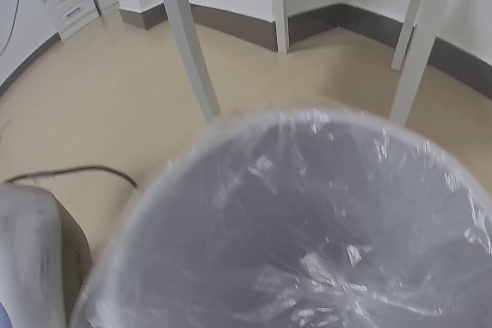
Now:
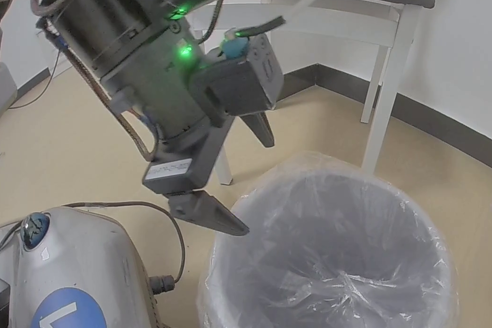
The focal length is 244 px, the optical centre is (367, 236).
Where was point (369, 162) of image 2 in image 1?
[398, 113]
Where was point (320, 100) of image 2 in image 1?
[342, 44]
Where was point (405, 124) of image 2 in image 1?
[444, 75]
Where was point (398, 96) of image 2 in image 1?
[438, 41]
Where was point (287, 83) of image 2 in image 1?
[304, 23]
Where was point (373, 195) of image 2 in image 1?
[399, 155]
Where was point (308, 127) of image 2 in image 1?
[325, 72]
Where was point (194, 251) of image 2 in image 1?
hidden
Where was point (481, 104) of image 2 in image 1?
out of view
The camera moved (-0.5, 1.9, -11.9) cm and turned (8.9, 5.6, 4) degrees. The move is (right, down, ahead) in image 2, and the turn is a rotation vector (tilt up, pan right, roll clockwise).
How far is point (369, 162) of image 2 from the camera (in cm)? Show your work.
In image 1: (398, 113)
Lens distortion: too large to triangulate
Depth by eye ≈ 48.8 cm
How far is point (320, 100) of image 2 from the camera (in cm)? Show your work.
In image 1: (342, 44)
Lens distortion: too large to triangulate
Depth by eye ≈ 83.4 cm
